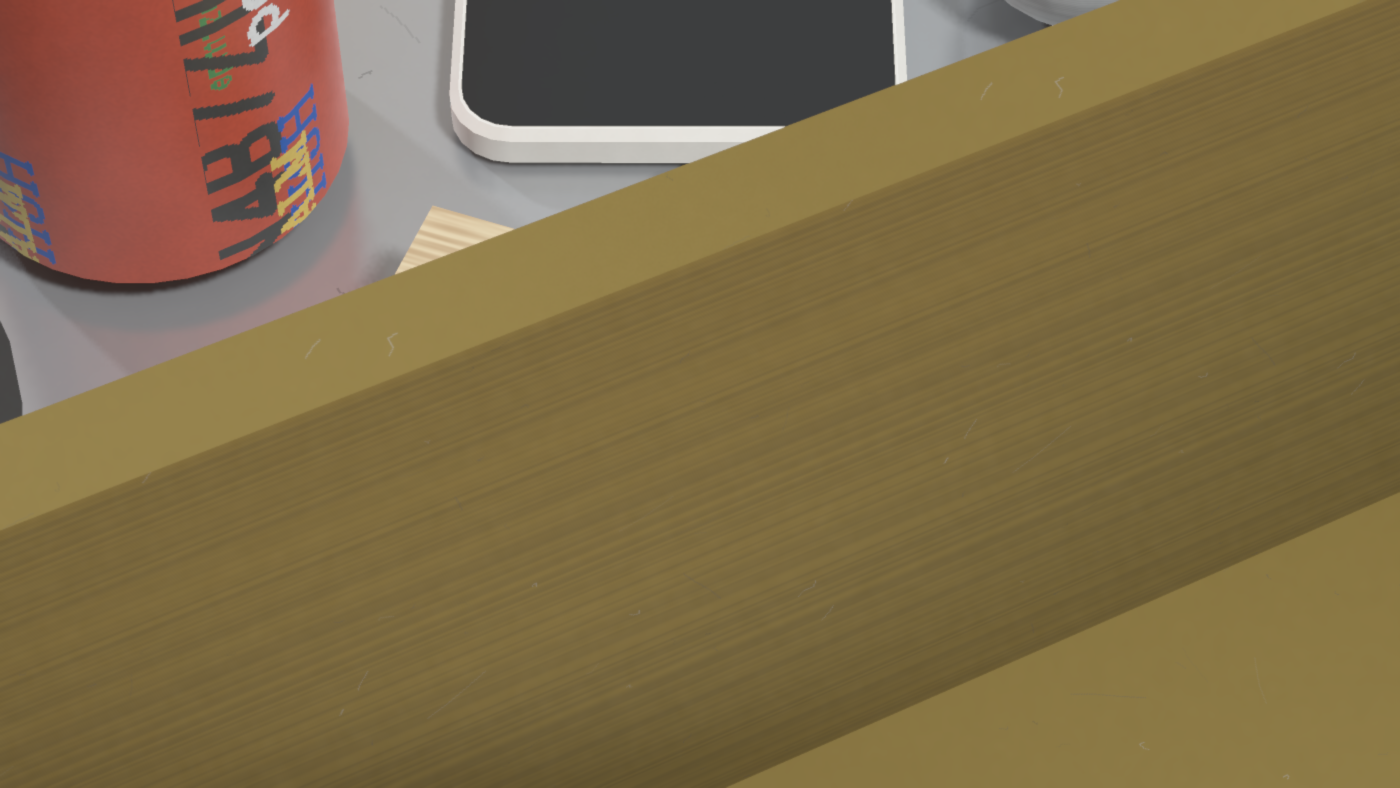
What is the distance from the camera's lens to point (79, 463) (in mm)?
340

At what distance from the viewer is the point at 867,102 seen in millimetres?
371

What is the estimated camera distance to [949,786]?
0.451 m

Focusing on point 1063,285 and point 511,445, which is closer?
point 511,445

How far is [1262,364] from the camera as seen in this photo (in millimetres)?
433

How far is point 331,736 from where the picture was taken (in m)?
0.394

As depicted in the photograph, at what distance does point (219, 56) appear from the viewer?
46.9 cm

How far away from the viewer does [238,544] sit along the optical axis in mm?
356

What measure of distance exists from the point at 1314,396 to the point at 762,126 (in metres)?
0.112

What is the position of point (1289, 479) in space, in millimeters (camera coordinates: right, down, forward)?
(84, 12, 462)

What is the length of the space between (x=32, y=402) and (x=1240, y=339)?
18.6cm

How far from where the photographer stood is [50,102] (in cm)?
47.0

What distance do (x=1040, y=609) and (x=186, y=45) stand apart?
145mm

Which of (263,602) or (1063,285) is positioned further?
(1063,285)

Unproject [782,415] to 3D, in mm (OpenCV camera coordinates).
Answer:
(10, 3, 388)

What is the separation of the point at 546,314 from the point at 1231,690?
15.1cm

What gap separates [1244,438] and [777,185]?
0.110m

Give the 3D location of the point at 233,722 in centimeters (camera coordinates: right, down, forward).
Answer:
(-5.5, 3.8, 38.2)

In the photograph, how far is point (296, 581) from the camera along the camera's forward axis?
36.6 cm

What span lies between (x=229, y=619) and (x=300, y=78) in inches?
5.62

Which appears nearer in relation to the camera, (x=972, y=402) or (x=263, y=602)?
(x=263, y=602)
